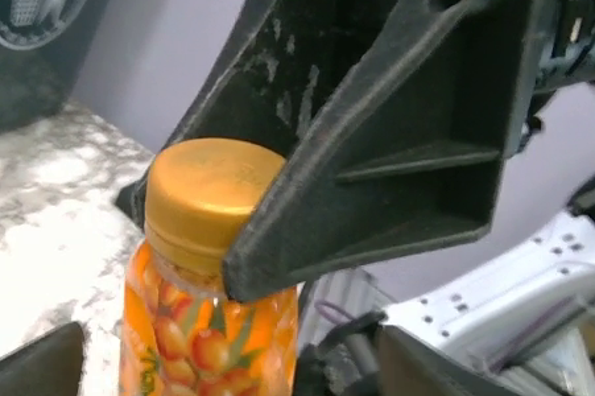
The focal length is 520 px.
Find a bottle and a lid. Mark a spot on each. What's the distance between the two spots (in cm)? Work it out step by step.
Bottle: pixel (207, 361), depth: about 14.5 cm
Lid: pixel (207, 182), depth: about 13.5 cm
Offset across the image: about 4.8 cm
Depth offset = 14.5 - 13.5 = 1.0 cm
Distance = sqrt(offset across the image^2 + depth offset^2) = sqrt(4.8^2 + 1.0^2) = 4.9 cm
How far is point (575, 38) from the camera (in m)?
0.171
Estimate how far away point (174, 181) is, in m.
0.133
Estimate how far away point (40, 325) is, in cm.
46.9
